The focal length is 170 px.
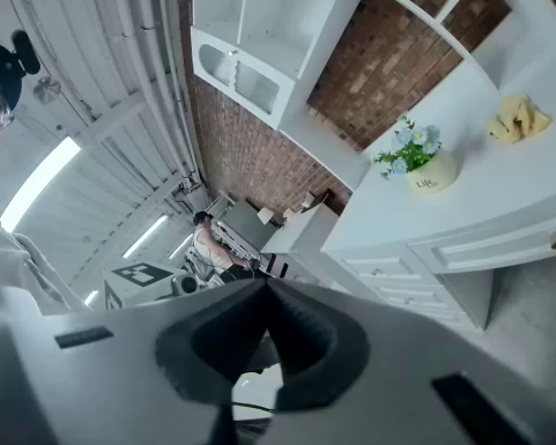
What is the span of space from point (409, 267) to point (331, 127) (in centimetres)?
89.0

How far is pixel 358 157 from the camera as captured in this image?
0.920 metres

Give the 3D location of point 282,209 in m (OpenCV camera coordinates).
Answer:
(0.065, -0.173, 2.400)

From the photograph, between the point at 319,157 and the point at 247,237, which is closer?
the point at 319,157

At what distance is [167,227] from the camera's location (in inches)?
170.16

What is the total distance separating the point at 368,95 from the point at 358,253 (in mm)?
752

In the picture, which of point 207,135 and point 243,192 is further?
point 243,192

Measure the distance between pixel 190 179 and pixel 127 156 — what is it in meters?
1.427

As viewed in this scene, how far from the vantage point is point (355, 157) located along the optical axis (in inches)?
35.90

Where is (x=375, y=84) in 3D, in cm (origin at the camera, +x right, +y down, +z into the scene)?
(47.9, -62.5, 61.6)

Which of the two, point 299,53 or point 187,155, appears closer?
point 299,53

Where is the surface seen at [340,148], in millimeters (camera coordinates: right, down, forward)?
(356, -402, 894)

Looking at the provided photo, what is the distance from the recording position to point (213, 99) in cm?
138.7

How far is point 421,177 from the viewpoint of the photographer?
347mm

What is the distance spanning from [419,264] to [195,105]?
234.8 cm

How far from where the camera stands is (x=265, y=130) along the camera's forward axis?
1.347 metres

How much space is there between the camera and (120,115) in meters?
1.170

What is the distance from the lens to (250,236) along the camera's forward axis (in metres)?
2.718

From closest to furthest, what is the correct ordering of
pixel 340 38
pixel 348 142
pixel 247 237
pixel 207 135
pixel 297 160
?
pixel 340 38 < pixel 348 142 < pixel 297 160 < pixel 207 135 < pixel 247 237

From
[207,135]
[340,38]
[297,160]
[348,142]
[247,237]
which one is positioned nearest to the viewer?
[340,38]

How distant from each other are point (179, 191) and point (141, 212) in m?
1.091

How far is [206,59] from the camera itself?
64.0cm

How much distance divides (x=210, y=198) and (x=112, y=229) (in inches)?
103.16
